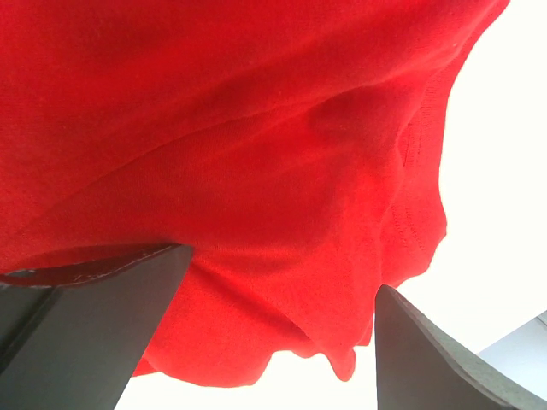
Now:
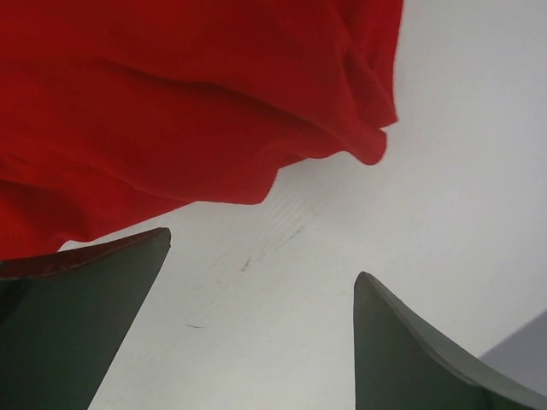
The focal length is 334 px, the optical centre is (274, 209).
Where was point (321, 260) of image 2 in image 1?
hidden
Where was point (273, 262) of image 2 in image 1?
hidden
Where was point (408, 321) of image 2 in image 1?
on the gripper
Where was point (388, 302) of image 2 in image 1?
on the gripper
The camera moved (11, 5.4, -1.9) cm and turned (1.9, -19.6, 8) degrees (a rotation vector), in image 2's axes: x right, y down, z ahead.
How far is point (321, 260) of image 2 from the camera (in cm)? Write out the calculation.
Same point in image 1: hidden, so can't triangulate
Depth ≈ 24.3 cm
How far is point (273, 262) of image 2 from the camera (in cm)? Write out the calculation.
Same point in image 1: hidden, so can't triangulate
Depth ≈ 23.1 cm
